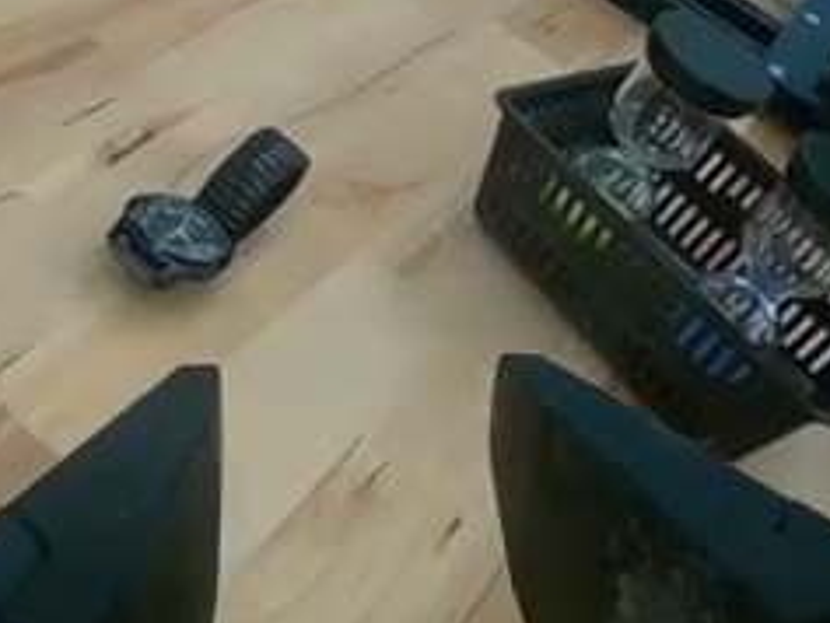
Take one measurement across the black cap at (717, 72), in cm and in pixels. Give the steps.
True size ~ 4.3 cm
Edge pixels: (650, 28), (761, 102)
Size in the image = sqrt((761 - 650)**2 + (102 - 28)**2) = 133 px
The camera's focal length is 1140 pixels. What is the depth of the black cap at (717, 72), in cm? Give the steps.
Distance from the camera = focal length * true size / size in the image = 1140 * 4.3 / 133 = 36.9 cm
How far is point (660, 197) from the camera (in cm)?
46.9
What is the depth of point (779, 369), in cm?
35.6
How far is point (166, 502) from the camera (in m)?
0.074
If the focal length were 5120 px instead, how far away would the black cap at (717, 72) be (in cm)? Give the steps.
Distance from the camera = focal length * true size / size in the image = 5120 * 4.3 / 133 = 165.5 cm
